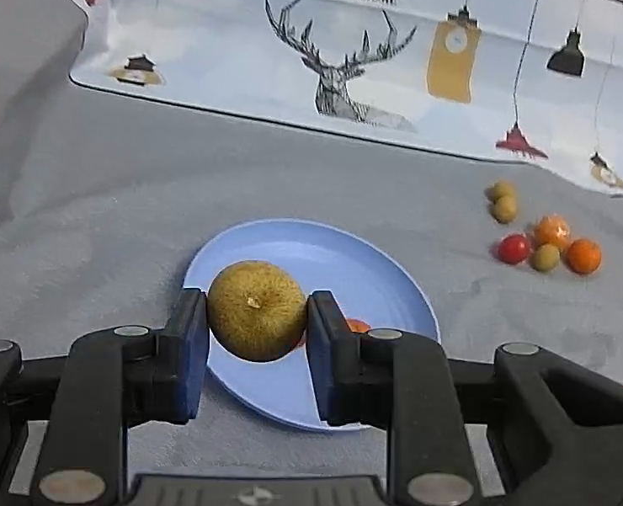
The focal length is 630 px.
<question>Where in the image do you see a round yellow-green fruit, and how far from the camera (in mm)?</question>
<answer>[253, 303], 136 millimetres</answer>
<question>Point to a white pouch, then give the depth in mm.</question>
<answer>I don't see the white pouch anywhere in the frame.</answer>
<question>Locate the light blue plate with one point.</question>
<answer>[322, 253]</answer>
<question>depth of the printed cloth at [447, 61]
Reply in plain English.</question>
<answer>The printed cloth at [447, 61] sits about 760 millimetres away.</answer>
